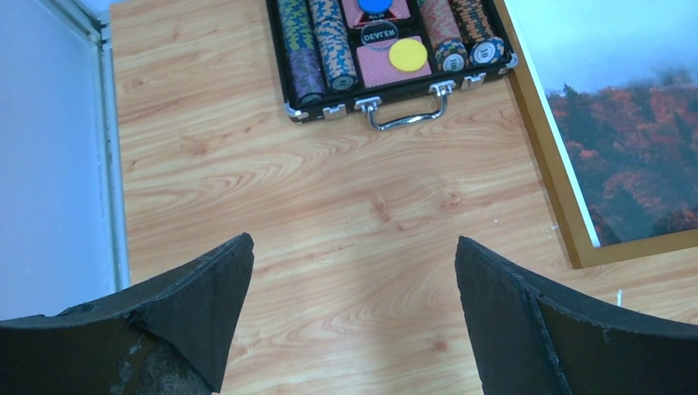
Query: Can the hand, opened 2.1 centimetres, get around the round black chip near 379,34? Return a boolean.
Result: false
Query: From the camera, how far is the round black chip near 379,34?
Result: approx. 48.0 centimetres
